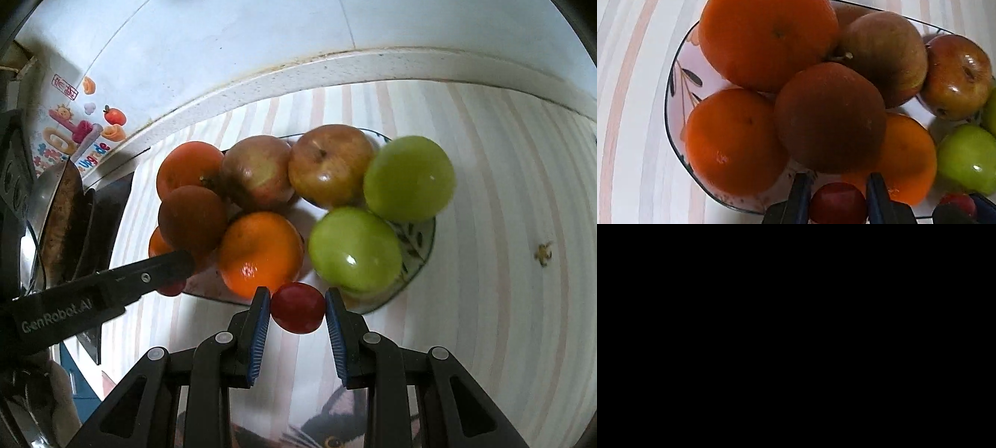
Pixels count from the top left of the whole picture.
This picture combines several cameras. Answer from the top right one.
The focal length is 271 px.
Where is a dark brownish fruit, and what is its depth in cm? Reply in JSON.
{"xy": [830, 117], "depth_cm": 11.2}
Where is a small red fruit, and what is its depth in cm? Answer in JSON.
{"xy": [837, 211], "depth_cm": 10.8}
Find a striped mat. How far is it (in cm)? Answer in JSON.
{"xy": [613, 84], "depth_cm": 16.2}
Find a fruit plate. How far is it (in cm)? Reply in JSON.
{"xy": [680, 76], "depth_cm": 15.6}
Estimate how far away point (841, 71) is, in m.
0.120
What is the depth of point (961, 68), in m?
0.170
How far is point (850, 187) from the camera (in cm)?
11.6
